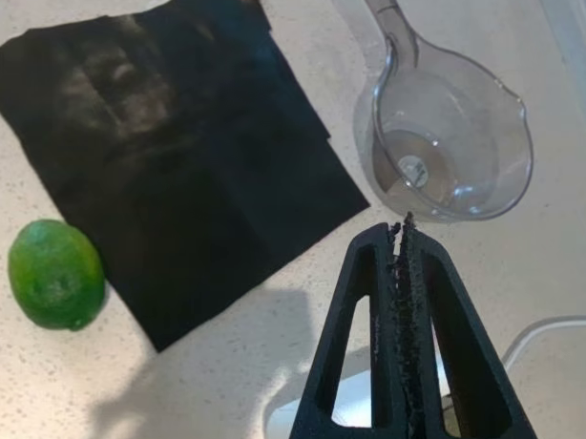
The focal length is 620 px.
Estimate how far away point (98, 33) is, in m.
0.513
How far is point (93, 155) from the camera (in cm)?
48.9
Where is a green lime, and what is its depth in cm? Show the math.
Pixel: (54, 273)
Endpoints: (57, 219), (57, 329)
Size in pixels = 329 - 219 = 110 px
True size ~ 7.6 cm
Depth = focal length * true size / size in pixels = 620 * 7.6 / 110 = 42.8 cm
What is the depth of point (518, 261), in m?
0.664
